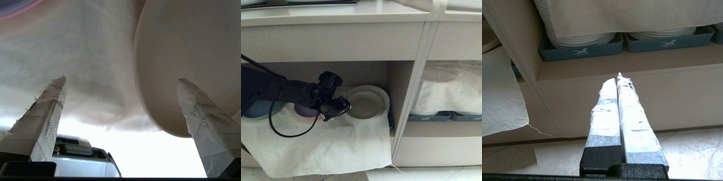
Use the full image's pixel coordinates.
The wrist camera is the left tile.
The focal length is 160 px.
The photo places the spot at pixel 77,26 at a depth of 146 mm.
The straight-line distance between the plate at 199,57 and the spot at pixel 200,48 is 10 mm.
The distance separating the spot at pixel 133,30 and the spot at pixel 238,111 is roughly 154 mm.
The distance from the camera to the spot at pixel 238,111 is 199 mm.
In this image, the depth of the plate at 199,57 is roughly 186 mm.
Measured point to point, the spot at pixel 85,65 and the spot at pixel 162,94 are 88 mm apart.
